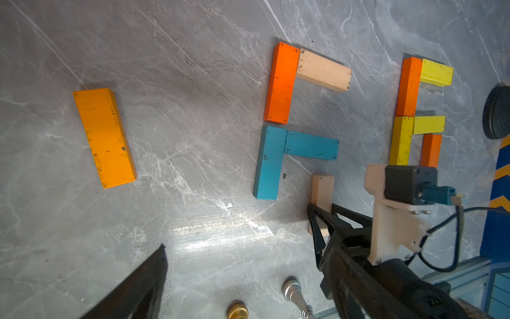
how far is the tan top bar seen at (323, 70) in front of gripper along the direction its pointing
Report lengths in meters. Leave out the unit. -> 0.201
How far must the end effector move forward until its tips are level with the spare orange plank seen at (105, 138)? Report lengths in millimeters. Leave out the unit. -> 97
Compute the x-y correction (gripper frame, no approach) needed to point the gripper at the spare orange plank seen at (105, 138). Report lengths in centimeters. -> left: 13.7, then up: 2.6
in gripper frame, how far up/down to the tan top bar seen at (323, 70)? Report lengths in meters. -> up: 0.077
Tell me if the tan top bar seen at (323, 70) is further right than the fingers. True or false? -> True
